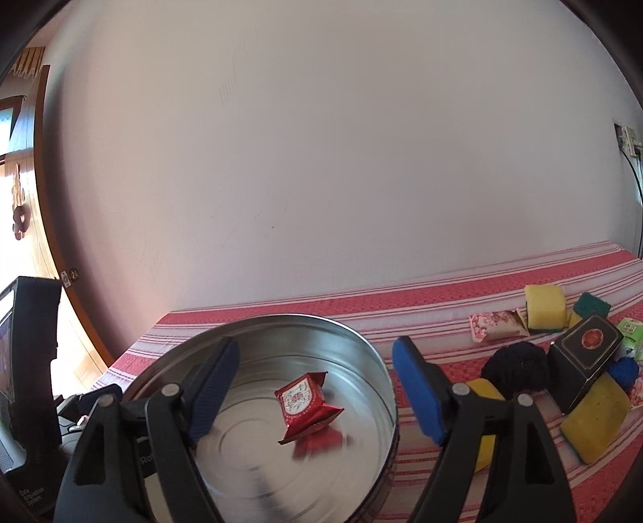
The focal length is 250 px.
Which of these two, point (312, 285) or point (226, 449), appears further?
point (312, 285)

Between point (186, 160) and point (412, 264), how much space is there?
0.462m

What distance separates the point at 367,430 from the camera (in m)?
0.167

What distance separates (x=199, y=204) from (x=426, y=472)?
1.687ft

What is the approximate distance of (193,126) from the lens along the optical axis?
1.193ft

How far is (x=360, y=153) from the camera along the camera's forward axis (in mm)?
340

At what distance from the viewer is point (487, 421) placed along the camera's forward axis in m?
0.052

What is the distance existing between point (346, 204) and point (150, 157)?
0.430 meters

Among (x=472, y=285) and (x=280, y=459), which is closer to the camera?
(x=280, y=459)

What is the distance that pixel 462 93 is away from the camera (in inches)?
10.04

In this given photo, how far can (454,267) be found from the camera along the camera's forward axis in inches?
15.03

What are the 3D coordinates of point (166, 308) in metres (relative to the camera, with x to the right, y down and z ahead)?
(-0.395, 0.089, 0.578)

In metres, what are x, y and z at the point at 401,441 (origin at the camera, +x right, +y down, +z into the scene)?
(0.068, 0.130, 0.154)

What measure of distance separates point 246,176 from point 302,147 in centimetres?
10.9

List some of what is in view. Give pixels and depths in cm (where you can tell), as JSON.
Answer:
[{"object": "floral packet", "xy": [496, 326], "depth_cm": 20.8}, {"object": "black yarn ball", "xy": [517, 368], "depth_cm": 13.6}, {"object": "white label", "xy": [306, 402], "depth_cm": 17.8}, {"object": "striped red cloth", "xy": [422, 302], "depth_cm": 33.1}, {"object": "dark box", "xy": [585, 356]}]

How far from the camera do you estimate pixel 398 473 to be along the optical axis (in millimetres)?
127

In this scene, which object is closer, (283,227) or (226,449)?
(226,449)

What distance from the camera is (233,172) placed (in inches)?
15.40
